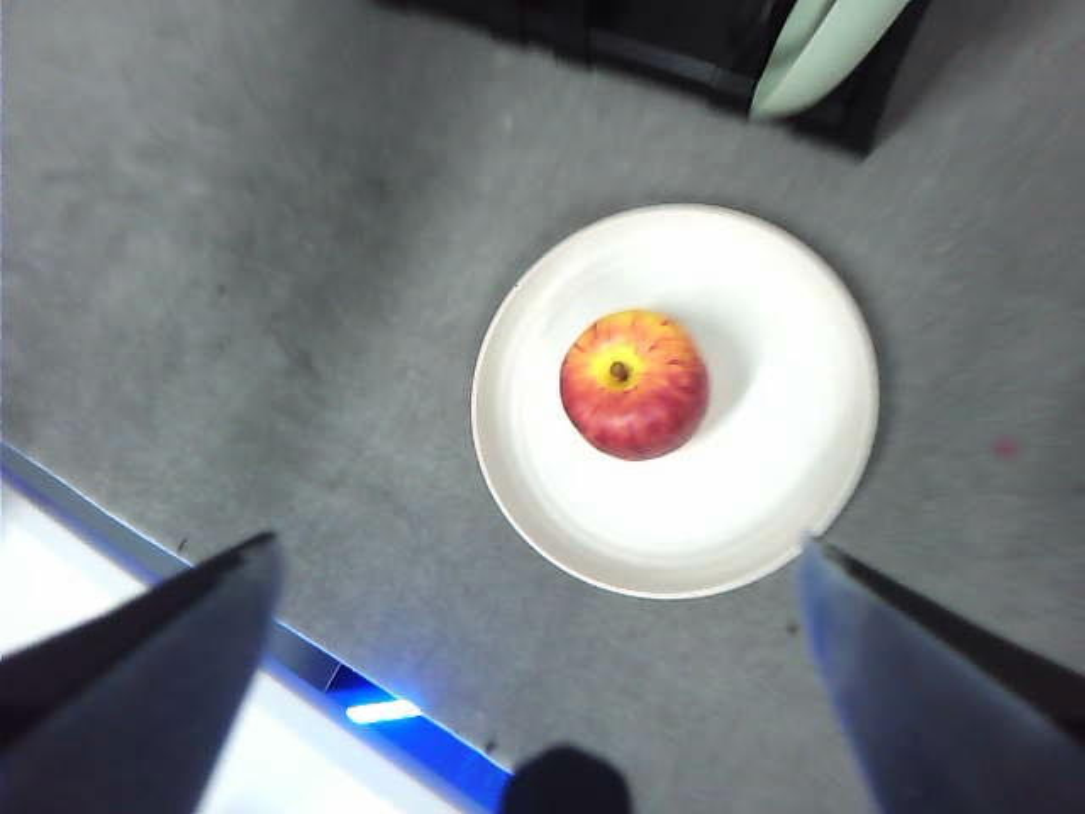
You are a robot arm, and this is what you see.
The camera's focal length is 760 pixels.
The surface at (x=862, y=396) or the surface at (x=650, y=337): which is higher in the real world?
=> surface at (x=650, y=337)
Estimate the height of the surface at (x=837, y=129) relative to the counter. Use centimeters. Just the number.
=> 1.9
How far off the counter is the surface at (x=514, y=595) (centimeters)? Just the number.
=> 0.0
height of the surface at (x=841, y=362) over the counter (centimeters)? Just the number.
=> 1.6
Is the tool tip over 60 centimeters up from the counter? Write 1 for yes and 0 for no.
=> 0
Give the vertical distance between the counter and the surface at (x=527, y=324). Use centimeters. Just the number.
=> 1.7
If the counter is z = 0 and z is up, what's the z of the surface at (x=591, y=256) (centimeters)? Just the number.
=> 1.8
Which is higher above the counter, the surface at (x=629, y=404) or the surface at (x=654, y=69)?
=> surface at (x=629, y=404)
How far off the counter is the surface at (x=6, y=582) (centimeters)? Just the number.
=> 0.0
